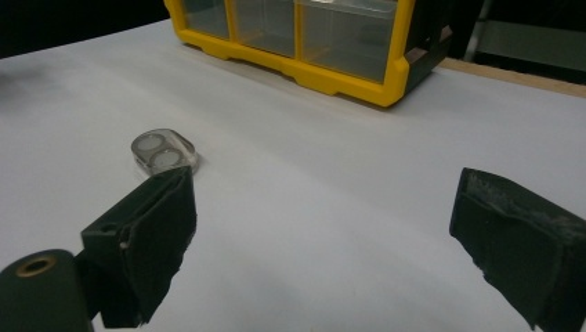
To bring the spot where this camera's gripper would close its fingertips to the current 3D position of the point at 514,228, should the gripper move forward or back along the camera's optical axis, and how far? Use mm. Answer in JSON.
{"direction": "back", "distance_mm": 44}

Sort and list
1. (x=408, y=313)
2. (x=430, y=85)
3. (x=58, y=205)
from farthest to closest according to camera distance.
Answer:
(x=430, y=85)
(x=58, y=205)
(x=408, y=313)

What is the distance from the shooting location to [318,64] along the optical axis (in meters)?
0.36

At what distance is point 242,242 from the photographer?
199 millimetres

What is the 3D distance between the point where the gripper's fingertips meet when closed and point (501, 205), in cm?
5.8

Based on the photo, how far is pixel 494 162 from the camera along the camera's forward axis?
0.26 m

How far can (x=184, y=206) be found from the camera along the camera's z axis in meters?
0.08

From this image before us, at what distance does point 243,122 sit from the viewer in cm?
31.4

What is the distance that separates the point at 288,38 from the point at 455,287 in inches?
12.40

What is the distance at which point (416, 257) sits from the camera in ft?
0.62

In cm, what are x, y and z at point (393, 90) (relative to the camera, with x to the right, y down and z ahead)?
(10.1, -7.5, 30.0)

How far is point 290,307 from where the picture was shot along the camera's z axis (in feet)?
0.54

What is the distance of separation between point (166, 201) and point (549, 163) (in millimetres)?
307

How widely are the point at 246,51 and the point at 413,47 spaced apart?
0.22m

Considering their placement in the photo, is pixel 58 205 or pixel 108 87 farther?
pixel 108 87

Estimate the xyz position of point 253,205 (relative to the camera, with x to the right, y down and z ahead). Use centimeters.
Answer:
(-2.9, 3.0, 22.5)

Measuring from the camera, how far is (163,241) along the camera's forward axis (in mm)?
74

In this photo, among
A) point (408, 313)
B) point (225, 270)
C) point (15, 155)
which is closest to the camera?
point (408, 313)

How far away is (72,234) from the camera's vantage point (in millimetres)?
205

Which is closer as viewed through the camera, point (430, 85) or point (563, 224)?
point (563, 224)

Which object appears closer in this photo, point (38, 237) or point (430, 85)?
point (38, 237)

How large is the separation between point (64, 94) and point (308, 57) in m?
0.31

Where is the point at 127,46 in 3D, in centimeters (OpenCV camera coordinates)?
(-28.3, -20.5, 51.3)

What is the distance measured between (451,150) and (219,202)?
20.8 centimetres

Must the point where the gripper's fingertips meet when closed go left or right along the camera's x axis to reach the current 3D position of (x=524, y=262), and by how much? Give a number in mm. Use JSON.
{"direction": "right", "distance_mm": 43}

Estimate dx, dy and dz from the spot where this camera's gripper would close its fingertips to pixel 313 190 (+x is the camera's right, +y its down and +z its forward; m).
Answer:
(0.007, 0.013, 0.124)

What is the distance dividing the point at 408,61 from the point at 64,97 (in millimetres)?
404
